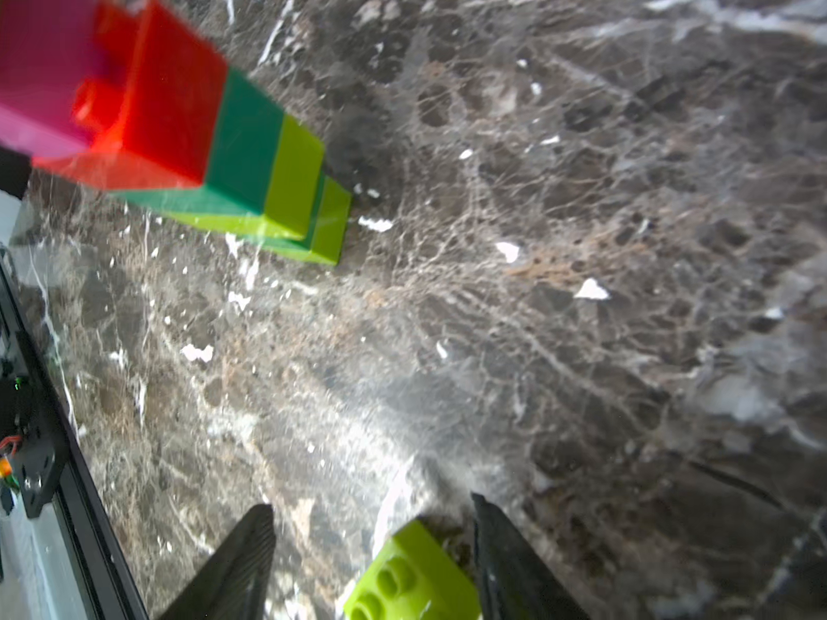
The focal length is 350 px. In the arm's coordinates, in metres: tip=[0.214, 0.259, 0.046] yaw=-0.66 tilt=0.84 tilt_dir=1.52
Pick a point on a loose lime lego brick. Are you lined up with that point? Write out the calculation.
Loose lime lego brick: pixel (412, 582)
Spot straight below the gripper: (426, 487)
Error right in the picture ≈ 0.002 m
Error up in the picture ≈ -0.021 m
Picture right, in the arm's axes = (cos(yaw), sin(yaw)) = (cos(-0.66), sin(-0.66)) = (0.790, -0.613)
Picture up, in the arm's axes = (-sin(yaw), cos(yaw)) = (0.613, 0.790)
Move = error right × picture right + error up × picture up = 0.002 × (0.790, -0.613) + (-0.021) × (0.613, 0.790) = (-0.011, -0.018) m
Goal = tip + move = (0.214, 0.259) + (-0.011, -0.018) = (0.203, 0.241) m
Length of the move = √((-0.011)² + (-0.018)²) = 0.021 m
Lined up (within 0.02 m)? 0.021 ≥ 0.02, so no
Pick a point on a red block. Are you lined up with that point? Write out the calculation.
Red block: pixel (178, 124)
Spot straight below the gripper: (426, 487)
Error right in the picture ≈ -0.023 m
Error up in the picture ≈ 0.088 m
Picture right, in the arm's axes = (cos(yaw), sin(yaw)) = (cos(-0.66), sin(-0.66)) = (0.790, -0.613)
Picture up, in the arm's axes = (-sin(yaw), cos(yaw)) = (0.613, 0.790)
Move = error right × picture right + error up × picture up = -0.023 × (0.790, -0.613) + 0.088 × (0.613, 0.790) = (0.036, 0.084) m
Goal = tip + move = (0.214, 0.259) + (0.036, 0.084) = (0.250, 0.343) m
Length of the move = √(0.036² + 0.084²) = 0.091 m
Lined up (within 0.02 m)? 0.091 ≥ 0.02, so no
